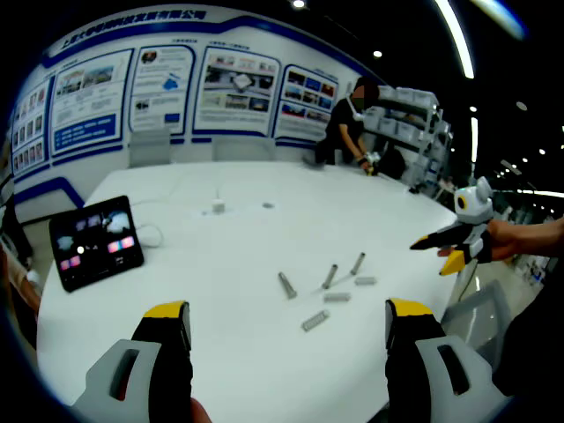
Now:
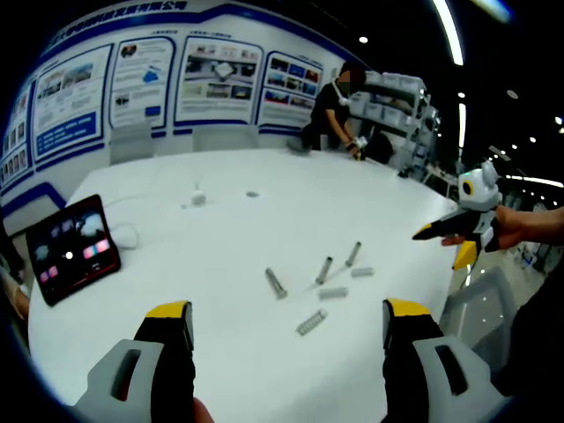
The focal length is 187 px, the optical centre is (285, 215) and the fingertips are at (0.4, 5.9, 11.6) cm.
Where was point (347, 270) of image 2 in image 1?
[351, 278]
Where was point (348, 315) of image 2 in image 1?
[350, 318]
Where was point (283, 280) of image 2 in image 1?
[293, 282]
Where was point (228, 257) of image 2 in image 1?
[244, 261]
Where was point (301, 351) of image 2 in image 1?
[305, 349]
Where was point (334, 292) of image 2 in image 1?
[338, 296]
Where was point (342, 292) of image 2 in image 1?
[345, 296]
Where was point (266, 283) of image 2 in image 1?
[278, 284]
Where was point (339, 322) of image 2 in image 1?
[342, 324]
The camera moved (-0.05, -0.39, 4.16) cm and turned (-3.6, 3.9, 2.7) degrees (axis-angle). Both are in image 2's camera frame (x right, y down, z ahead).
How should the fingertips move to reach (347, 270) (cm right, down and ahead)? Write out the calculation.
Same point in image 1: (351, 278)
Lens distortion: small
With the camera's turn undone = (351, 278) rotated by (3.6, -3.9, -2.7) degrees = (338, 261)
Disparity in x = 338 - 347 = -9 px, too small to triangulate
Estimated depth: about 35.0 cm
Right of the camera: about 12.6 cm
Down from the camera: about 11.1 cm
Offset = (right, down, depth) - fingertips = (12.6, 11.1, 35.0) - (0.4, 5.9, 11.6) = (12.2, 5.2, 23.4) cm
If I closed now, would that point be between the fingertips? no
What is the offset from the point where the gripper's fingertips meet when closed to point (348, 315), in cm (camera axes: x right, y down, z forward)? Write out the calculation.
Same point in image 1: (350, 318)
Lens distortion: large, but it has little effect on this depth
With the camera's turn undone = (350, 318) rotated by (3.6, -3.9, -2.7) degrees = (339, 299)
Disparity in y = 299 - 315 = -16 px
Pixels from centre = 299 - 215 = 84 px
Depth = (focal length * move down - pixels from centre * move ahead) / disparity = (187 * (-0.39) - 84 * 4.16) / (-16) = (-72.93 - 349.44) / (-16) = -422.37 / (-16) = 26.4 cm
Right of the camera: about 10.4 cm
Down from the camera: about 16.5 cm
Offset = (right, down, depth) - fingertips = (10.4, 16.5, 26.4) - (0.4, 5.9, 11.6) = (10.0, 10.6, 14.8) cm
If I closed now, would that point be between the fingertips? no
